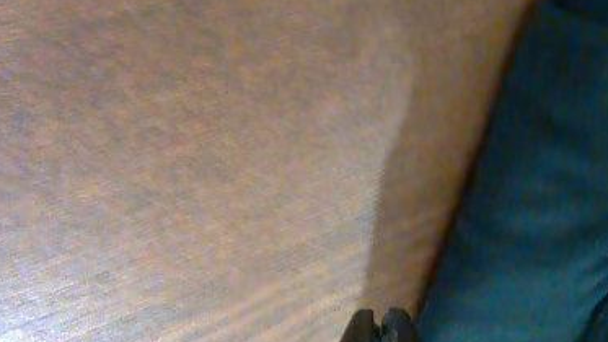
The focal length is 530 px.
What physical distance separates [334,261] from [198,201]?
59 mm

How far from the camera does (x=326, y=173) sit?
20.4 centimetres

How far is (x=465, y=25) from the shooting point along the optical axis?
0.20 m

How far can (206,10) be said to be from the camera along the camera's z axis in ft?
0.59

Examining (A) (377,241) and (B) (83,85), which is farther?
(A) (377,241)

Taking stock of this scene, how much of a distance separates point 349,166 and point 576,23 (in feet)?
0.33

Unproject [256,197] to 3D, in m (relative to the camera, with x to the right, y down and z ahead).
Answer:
(-0.017, 0.010, 0.202)

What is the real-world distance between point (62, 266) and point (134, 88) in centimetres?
6.7

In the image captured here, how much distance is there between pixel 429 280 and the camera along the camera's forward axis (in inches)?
8.93

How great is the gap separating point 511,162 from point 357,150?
0.193ft

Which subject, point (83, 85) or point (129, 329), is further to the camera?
point (129, 329)

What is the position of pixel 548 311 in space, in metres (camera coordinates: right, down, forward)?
(0.098, 0.057, 0.201)

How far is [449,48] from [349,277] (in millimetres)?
101

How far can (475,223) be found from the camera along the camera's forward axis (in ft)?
0.66

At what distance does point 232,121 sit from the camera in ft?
0.63

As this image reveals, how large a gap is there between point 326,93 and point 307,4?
1.27 inches

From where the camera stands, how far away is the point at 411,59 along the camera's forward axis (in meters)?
0.20

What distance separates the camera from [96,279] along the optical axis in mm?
200

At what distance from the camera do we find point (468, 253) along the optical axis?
0.20m

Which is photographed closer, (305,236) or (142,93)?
(142,93)

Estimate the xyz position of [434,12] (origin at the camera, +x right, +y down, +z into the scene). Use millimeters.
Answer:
(49, -60, 192)
